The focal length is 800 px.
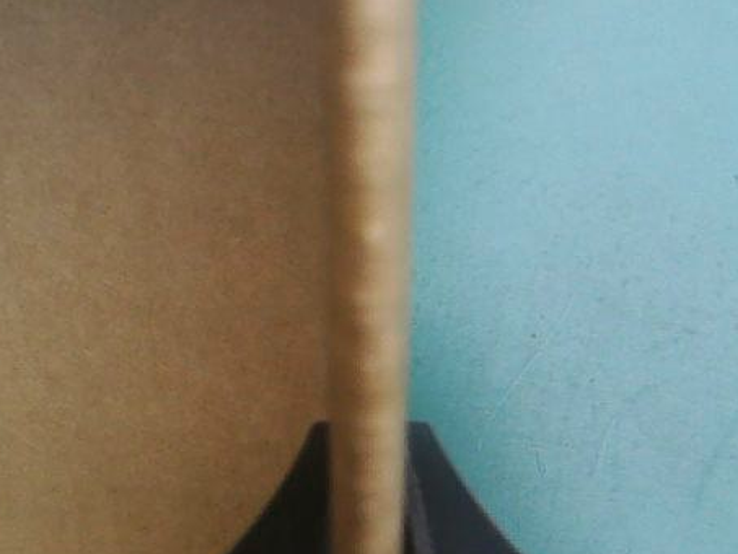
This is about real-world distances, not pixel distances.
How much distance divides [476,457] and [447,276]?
0.083 m

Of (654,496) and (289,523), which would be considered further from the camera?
(654,496)

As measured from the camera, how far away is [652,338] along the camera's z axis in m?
0.355

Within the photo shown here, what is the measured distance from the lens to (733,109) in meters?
0.381

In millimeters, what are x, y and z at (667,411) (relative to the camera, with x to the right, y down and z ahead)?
(127, 57, 345)

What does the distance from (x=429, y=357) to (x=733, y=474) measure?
134mm

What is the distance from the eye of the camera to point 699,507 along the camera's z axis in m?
0.332

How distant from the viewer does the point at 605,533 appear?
335mm

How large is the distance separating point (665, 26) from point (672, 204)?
0.093 m

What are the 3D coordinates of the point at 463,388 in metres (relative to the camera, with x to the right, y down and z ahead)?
(0.042, 0.050, 0.360)

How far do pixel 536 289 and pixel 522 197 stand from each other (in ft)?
0.149

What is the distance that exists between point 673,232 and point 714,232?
0.057ft

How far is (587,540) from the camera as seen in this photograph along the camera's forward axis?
33.5 centimetres

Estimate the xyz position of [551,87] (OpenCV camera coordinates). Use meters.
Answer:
(0.090, -0.093, 0.396)

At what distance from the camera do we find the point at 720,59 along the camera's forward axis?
38.9 cm

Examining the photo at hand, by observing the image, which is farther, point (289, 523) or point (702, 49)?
point (702, 49)

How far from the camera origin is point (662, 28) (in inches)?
15.65

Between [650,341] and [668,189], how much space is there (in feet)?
0.238

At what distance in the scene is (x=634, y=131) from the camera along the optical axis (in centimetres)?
38.4

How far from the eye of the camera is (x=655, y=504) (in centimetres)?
33.5
